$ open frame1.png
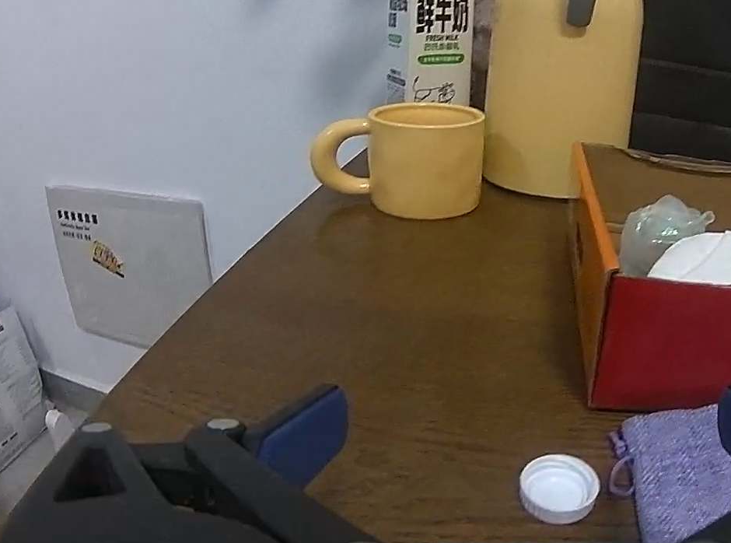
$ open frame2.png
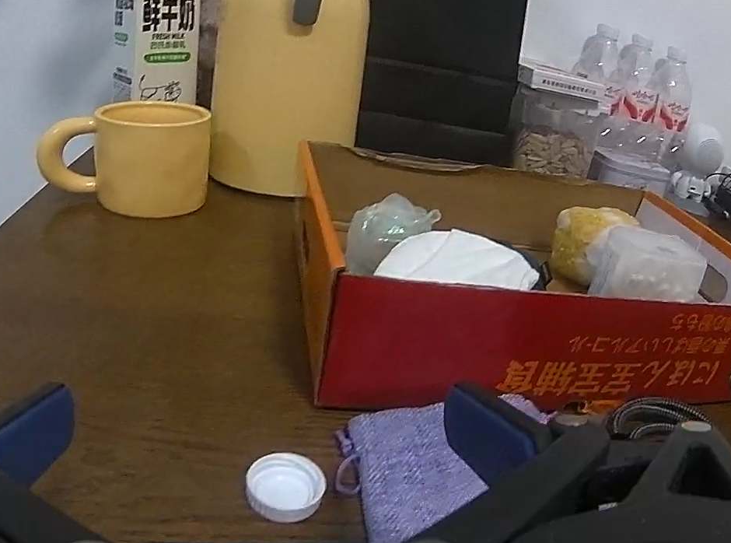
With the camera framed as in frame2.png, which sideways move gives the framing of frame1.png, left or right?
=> left
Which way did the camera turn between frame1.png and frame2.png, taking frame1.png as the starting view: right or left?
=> right
